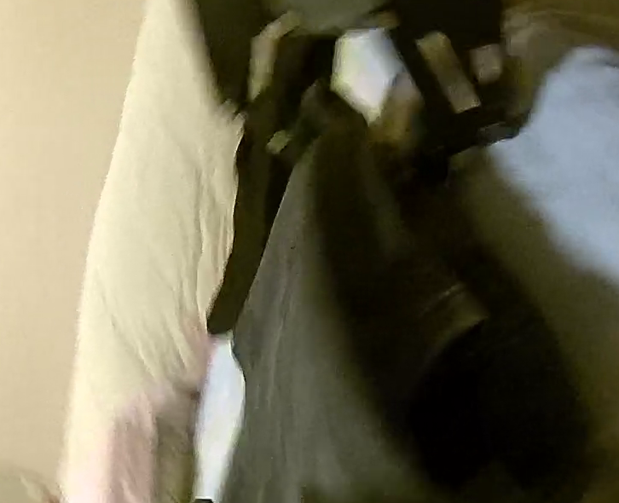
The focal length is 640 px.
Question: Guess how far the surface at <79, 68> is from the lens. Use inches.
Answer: 40.6 inches

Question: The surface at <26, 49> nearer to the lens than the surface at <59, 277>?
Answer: Yes

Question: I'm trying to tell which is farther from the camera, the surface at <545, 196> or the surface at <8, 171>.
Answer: The surface at <8, 171>

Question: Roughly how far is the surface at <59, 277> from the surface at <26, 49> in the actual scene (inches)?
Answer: 19.2 inches

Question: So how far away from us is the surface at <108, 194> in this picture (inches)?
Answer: 40.4 inches

